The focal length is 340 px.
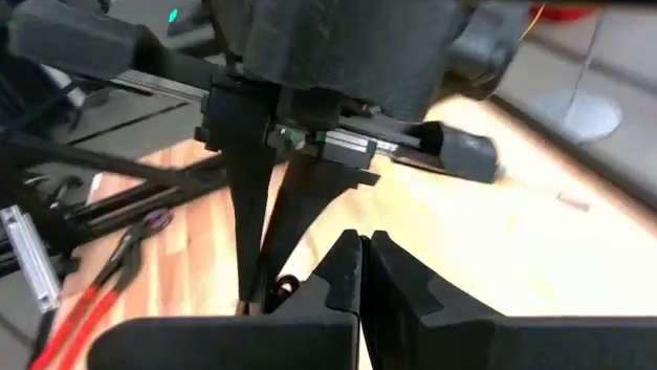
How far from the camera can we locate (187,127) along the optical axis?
2253mm

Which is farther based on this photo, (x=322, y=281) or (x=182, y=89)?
(x=182, y=89)

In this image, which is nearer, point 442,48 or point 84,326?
point 442,48

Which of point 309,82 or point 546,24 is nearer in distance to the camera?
point 309,82

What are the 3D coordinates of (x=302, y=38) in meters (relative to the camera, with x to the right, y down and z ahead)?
(-0.006, -0.033, 0.076)

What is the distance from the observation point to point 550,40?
6.913 feet

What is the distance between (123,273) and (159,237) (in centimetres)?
6.9

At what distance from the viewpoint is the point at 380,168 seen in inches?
20.43

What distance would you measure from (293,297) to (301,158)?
0.073 m

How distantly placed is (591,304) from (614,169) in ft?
0.609

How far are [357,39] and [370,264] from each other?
0.181 feet

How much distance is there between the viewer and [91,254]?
523 millimetres

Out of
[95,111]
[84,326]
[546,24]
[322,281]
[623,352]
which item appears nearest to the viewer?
[623,352]

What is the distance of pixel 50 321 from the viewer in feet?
1.478

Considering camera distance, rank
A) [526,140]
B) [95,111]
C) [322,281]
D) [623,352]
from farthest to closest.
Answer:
[95,111], [526,140], [322,281], [623,352]

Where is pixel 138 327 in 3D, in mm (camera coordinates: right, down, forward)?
(-20, 15, 35)

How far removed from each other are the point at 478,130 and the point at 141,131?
7.830 feet

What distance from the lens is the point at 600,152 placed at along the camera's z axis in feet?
1.407

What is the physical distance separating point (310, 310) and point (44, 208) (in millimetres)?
598

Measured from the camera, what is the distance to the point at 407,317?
0.063 m

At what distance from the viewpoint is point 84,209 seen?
569 mm

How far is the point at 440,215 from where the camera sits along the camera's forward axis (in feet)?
1.425

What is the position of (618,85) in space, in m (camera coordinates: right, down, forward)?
(1.475, -0.506, 1.685)
